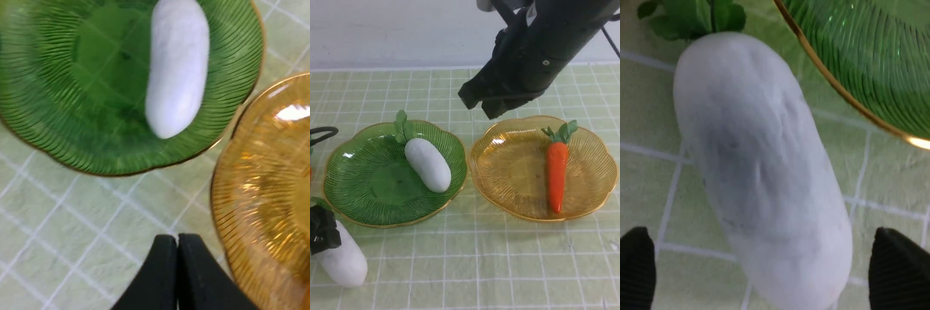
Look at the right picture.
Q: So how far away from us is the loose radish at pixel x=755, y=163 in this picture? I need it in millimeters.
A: Around 142 mm.
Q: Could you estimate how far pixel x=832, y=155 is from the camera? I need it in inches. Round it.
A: Around 8 in.
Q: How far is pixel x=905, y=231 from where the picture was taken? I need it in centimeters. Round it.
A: Around 22 cm.
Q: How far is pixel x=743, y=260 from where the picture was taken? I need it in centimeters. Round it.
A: Around 16 cm.
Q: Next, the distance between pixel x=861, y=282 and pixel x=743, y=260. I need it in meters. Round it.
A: Around 0.08 m.
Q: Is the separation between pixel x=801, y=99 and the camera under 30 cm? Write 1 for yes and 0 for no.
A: 1
